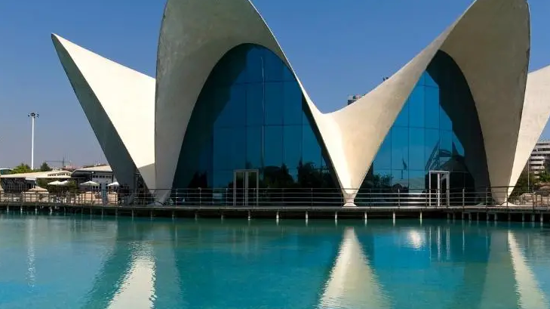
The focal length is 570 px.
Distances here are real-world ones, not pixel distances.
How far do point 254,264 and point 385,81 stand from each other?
17.2m

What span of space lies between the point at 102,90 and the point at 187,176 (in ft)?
20.1

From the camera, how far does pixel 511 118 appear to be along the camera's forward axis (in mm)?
25413

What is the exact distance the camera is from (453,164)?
88.4ft

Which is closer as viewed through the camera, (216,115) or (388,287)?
(388,287)

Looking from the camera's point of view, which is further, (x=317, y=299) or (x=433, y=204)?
(x=433, y=204)

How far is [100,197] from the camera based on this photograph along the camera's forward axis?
117ft

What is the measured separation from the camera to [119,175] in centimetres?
3241

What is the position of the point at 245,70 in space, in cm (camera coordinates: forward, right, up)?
(2686, -137, 393)

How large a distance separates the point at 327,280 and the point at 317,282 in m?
0.27

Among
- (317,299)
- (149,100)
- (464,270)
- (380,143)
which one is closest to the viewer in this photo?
(317,299)

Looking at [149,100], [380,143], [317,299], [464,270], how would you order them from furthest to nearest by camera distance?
[149,100] > [380,143] > [464,270] > [317,299]

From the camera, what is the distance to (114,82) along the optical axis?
1193 inches

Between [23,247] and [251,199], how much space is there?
12795 mm

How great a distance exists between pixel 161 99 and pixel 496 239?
16.5 metres

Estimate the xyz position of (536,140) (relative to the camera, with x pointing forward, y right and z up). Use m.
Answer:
(27.14, 12.83, 0.69)

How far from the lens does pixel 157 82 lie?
2587 centimetres

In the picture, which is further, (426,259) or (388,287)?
(426,259)

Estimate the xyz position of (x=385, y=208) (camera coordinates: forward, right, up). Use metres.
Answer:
(23.45, 4.60, -2.22)

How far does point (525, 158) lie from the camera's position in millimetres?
26531

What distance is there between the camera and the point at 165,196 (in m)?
27.9

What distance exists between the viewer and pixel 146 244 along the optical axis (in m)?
15.1

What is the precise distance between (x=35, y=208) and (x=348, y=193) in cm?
1920
